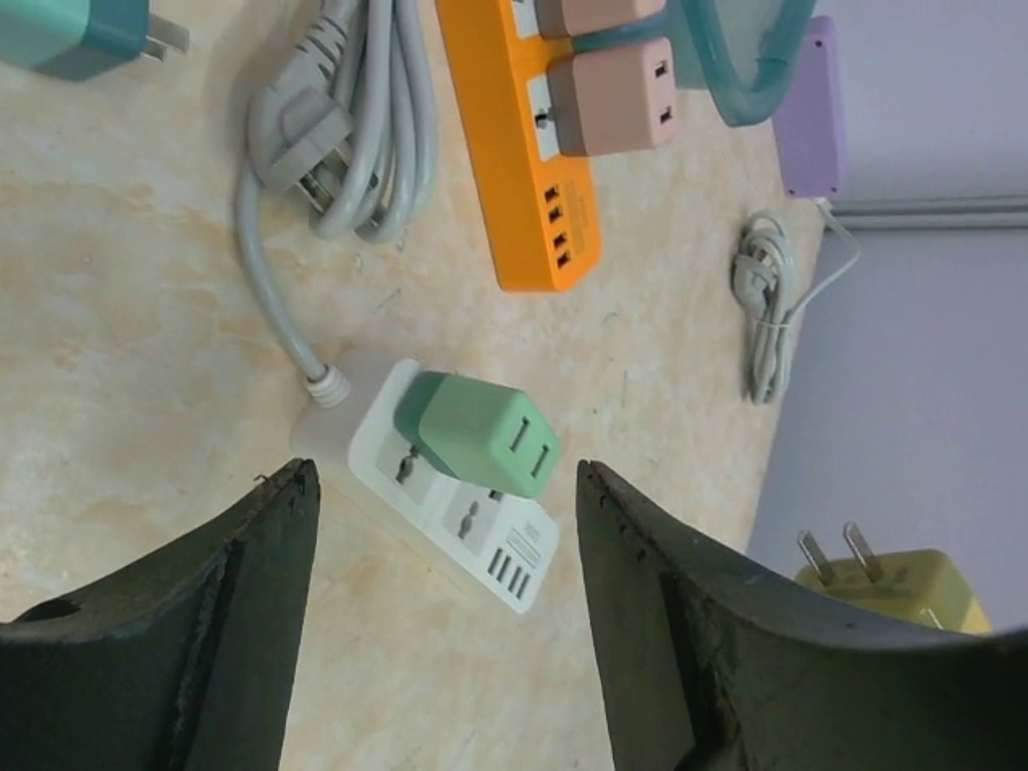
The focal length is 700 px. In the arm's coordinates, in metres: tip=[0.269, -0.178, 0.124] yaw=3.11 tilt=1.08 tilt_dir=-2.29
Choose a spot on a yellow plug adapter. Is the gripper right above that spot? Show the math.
Yellow plug adapter: pixel (907, 585)
Going straight down, the gripper lands at: (176, 421)
Error right in the picture ≈ 0.085 m
Error up in the picture ≈ -0.030 m
Picture right, in the arm's axes = (cos(yaw), sin(yaw)) = (cos(3.11), sin(3.11)) = (-1.000, 0.032)
Picture up, in the arm's axes = (-sin(yaw), cos(yaw)) = (-0.032, -1.000)
Move = error right × picture right + error up × picture up = 0.085 × (-1.000, 0.032) + (-0.030) × (-0.032, -1.000) = (-0.084, 0.033) m
New position = tip + move = (0.269, -0.178) + (-0.084, 0.033) = (0.185, -0.145) m
Length of the move = √((-0.084)² + 0.033²) = 0.090 m
Lined up (within 0.02 m)? 0.090 ≥ 0.02, so no
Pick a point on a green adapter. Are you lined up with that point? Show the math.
Green adapter: pixel (471, 421)
Going straight down, the gripper lands at: (176, 421)
Error right in the picture ≈ 0.069 m
Error up in the picture ≈ -0.001 m
Picture right, in the arm's axes = (cos(yaw), sin(yaw)) = (cos(3.11), sin(3.11)) = (-1.000, 0.032)
Picture up, in the arm's axes = (-sin(yaw), cos(yaw)) = (-0.032, -1.000)
Move = error right × picture right + error up × picture up = 0.069 × (-1.000, 0.032) + (-0.001) × (-0.032, -1.000) = (-0.069, 0.003) m
New position = tip + move = (0.269, -0.178) + (-0.069, 0.003) = (0.200, -0.175) m
Length of the move = √((-0.069)² + 0.003²) = 0.069 m
Lined up (within 0.02 m)? 0.069 ≥ 0.02, so no
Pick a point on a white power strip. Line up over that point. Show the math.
White power strip: pixel (479, 532)
Going straight down, the gripper lands at: (176, 421)
Error right in the picture ≈ 0.122 m
Error up in the picture ≈ -0.060 m
Picture right, in the arm's axes = (cos(yaw), sin(yaw)) = (cos(3.11), sin(3.11)) = (-1.000, 0.032)
Picture up, in the arm's axes = (-sin(yaw), cos(yaw)) = (-0.032, -1.000)
Move = error right × picture right + error up × picture up = 0.122 × (-1.000, 0.032) + (-0.060) × (-0.032, -1.000) = (-0.120, 0.064) m
New position = tip + move = (0.269, -0.178) + (-0.120, 0.064) = (0.149, -0.114) m
Length of the move = √((-0.120)² + 0.064²) = 0.136 m
Lined up before the move (within 0.02 m)? 0.136 ≥ 0.02, so no
